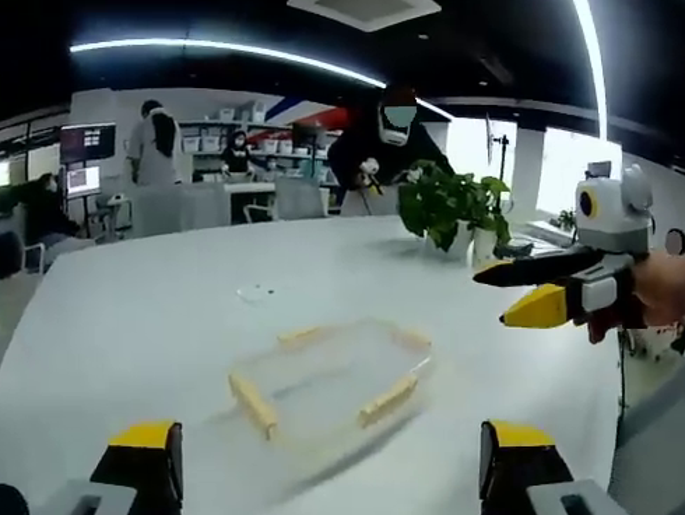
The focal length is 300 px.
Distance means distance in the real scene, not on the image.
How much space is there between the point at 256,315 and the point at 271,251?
36.0cm

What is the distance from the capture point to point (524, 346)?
405mm

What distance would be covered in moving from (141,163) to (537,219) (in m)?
6.057

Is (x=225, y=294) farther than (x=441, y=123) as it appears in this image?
No

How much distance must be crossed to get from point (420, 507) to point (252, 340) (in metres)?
0.286

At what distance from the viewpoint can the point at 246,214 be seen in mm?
3009

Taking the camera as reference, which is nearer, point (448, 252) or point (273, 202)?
point (448, 252)

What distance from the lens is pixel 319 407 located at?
26.6 centimetres

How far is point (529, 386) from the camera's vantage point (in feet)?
1.002

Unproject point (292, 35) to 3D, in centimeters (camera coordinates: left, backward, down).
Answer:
(67.9, -321.9, -309.4)

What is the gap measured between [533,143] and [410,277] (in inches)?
234.56

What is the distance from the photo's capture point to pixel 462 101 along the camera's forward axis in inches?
205.03

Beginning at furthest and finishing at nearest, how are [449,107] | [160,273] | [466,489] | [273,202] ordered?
[449,107] → [273,202] → [160,273] → [466,489]

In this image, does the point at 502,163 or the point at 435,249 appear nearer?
the point at 435,249

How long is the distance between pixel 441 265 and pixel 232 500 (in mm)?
736

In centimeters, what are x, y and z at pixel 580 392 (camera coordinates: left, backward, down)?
(-34.1, -28.5, 18.0)

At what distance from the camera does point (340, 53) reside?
3.851 metres

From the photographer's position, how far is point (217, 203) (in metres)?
1.288

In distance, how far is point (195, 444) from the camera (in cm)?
19.7

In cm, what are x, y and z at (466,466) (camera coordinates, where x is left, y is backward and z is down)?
(-11.1, -19.7, 18.2)

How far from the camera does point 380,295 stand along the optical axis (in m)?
0.546

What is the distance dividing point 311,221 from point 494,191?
0.717 metres

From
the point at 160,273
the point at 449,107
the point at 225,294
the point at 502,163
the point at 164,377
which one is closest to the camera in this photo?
the point at 164,377
